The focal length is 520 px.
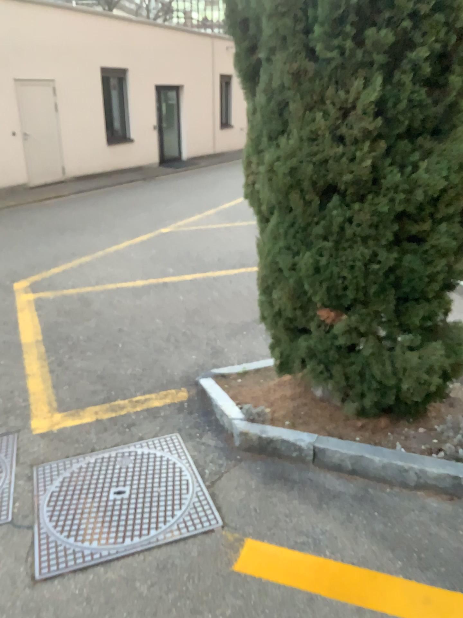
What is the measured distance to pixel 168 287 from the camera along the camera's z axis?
188 inches

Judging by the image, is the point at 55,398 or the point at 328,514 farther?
the point at 55,398

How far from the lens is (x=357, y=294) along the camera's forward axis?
81.7 inches

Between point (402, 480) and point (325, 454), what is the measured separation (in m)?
0.32

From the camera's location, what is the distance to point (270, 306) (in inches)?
93.3

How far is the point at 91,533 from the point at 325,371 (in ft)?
3.78

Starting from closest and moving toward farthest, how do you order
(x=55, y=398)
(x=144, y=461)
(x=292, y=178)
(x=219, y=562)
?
1. (x=219, y=562)
2. (x=292, y=178)
3. (x=144, y=461)
4. (x=55, y=398)

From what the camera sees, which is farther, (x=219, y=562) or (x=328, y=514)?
(x=328, y=514)

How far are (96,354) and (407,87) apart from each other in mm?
2477

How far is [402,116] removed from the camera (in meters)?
1.86

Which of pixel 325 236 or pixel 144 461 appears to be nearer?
pixel 325 236

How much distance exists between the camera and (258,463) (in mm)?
2289

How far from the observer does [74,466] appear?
233 cm

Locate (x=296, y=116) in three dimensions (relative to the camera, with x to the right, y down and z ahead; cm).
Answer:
(23, -66, 185)

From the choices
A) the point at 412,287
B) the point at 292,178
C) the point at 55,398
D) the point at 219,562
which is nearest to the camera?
the point at 219,562

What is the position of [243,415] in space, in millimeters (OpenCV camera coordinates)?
(63, 542, 2494)

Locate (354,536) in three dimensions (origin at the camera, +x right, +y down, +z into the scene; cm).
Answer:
(45, 84, 188)

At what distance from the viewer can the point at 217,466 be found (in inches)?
90.6

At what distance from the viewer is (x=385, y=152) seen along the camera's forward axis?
1.92 metres

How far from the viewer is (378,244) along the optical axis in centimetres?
194

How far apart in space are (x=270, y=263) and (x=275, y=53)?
0.82 m

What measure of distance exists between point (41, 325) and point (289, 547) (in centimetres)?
276

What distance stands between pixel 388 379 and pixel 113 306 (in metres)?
2.66
